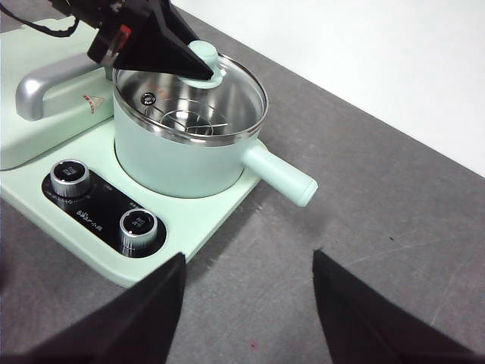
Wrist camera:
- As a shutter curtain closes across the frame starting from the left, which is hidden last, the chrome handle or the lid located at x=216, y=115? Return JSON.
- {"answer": "the lid"}
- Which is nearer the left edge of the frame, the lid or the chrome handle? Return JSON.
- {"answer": "the chrome handle"}
